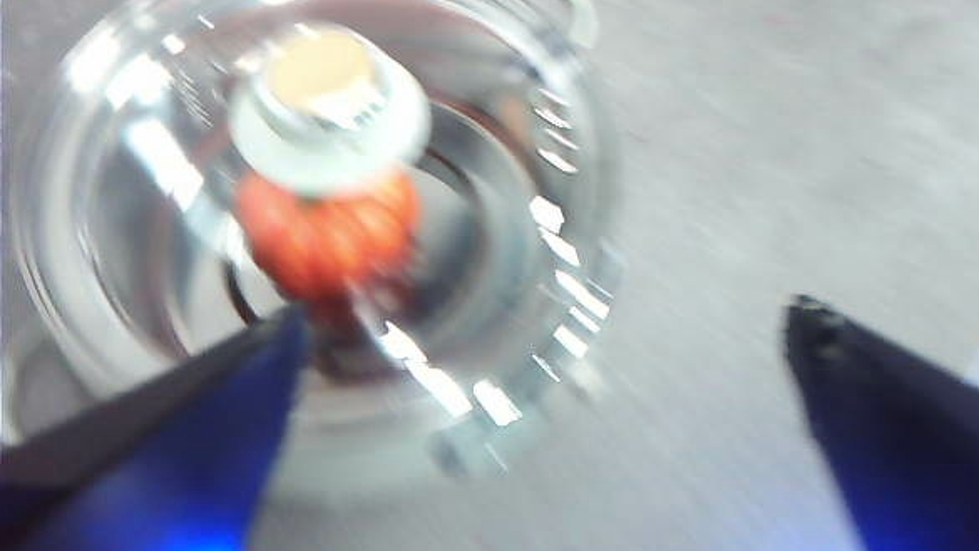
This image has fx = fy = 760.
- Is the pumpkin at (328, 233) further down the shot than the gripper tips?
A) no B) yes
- A
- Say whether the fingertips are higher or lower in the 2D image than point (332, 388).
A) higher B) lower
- A
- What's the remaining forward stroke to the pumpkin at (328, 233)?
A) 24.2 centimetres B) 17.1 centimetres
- B
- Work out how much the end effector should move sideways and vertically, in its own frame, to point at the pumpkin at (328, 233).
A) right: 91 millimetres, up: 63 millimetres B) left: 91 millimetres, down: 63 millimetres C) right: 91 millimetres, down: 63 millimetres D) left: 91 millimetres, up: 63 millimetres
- B
